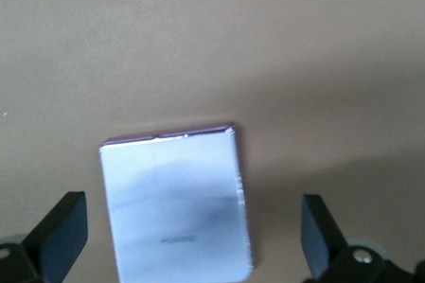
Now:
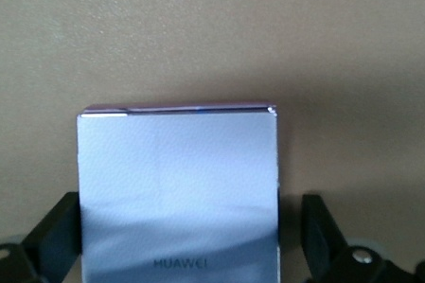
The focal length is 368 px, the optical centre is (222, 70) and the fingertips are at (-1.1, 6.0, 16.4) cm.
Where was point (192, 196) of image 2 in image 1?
[181, 194]
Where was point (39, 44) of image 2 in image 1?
[74, 93]
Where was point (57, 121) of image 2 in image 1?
[90, 146]
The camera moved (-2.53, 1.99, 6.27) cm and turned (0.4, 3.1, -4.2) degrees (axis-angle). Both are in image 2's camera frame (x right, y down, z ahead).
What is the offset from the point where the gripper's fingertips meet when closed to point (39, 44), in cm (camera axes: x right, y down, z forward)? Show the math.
In image 1: (74, 93)
Lens distortion: small
With the camera's turn undone = (74, 93) rotated by (-0.4, -3.1, 4.2) degrees = (49, 84)
Disparity in y = 84 - 44 = 40 px
Pixels from centre = 84 - 70 = 14 px
Depth = (focal length * move down - pixels from centre * move ahead) / disparity = (368 * 1.99 - 14 * 6.27) / 40 = (732.32 - 87.78) / 40 = 644.54 / 40 = 16.1 cm
Right of the camera = (x - centre x) * depth / focal length = (39 - 222) * 16.1 / 368 = -8.0 cm
Down from the camera = (y - centre y) * depth / focal length = (44 - 70) * 16.1 / 368 = -1.1 cm
From the fingertips = (right, down, depth) - fingertips = (-8.0, -1.1, 16.1) - (-1.1, 6.0, 16.4) = (-6.9, -7.1, -0.3) cm
If I closed now, would that point be between the fingertips? no
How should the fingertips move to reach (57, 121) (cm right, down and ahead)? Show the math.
In image 1: (90, 146)
Lens distortion: small
With the camera's turn undone = (90, 146) rotated by (-0.4, -3.1, 4.2) degrees = (61, 140)
Disparity in y = 140 - 121 = 19 px
Pixels from centre = 140 - 70 = 70 px
Depth = (focal length * move down - pixels from centre * move ahead) / disparity = (368 * 1.99 - 70 * 6.27) / 19 = (732.32 - 438.9) / 19 = 293.42 / 19 = 15.4 cm
Right of the camera = (x - centre x) * depth / focal length = (57 - 222) * 15.4 / 368 = -6.9 cm
Down from the camera = (y - centre y) * depth / focal length = (121 - 70) * 15.4 / 368 = 2.1 cm
From the fingertips = (right, down, depth) - fingertips = (-6.9, 2.1, 15.4) - (-1.1, 6.0, 16.4) = (-5.8, -3.9, -1.0) cm
If I closed now, would that point be between the fingertips? no
